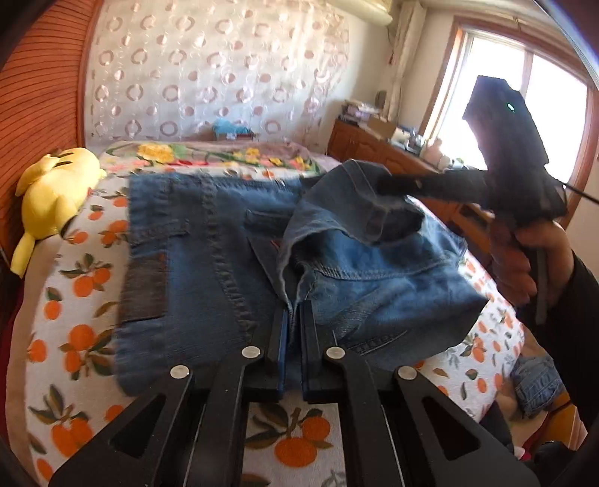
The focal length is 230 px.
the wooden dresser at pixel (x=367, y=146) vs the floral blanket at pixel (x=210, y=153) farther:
The wooden dresser.
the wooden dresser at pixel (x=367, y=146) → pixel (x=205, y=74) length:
1.43 m.
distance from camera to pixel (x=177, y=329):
0.12 m.
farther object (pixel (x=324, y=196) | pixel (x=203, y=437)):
Pixel (x=324, y=196).
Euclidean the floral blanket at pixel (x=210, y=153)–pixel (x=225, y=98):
0.90 m.
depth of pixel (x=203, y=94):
1.40 m.
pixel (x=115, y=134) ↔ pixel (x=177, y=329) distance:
2.03 m.
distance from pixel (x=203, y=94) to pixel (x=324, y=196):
1.84 m.
